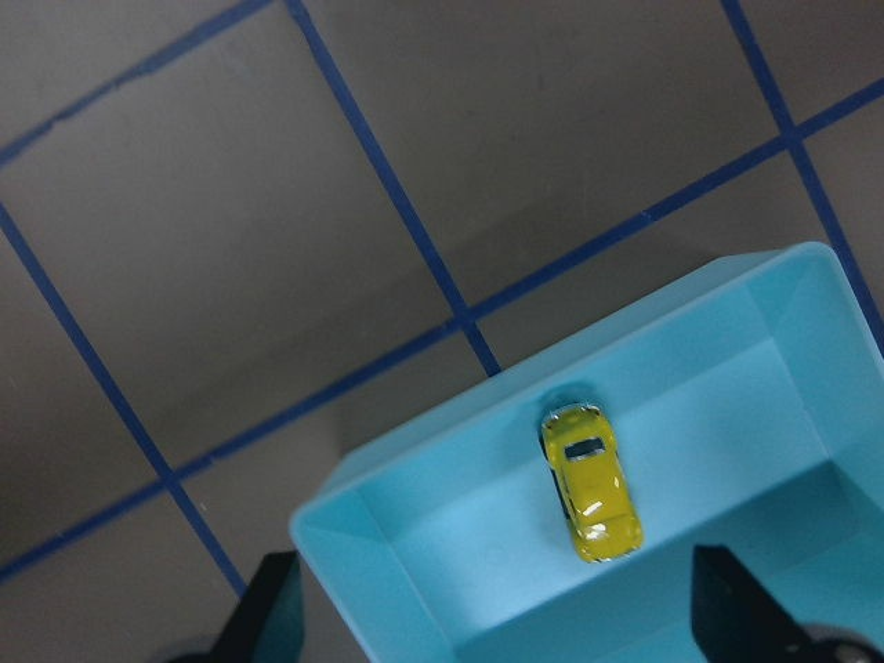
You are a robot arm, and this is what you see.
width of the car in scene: 42 mm
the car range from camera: 410 mm
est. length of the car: 103 mm
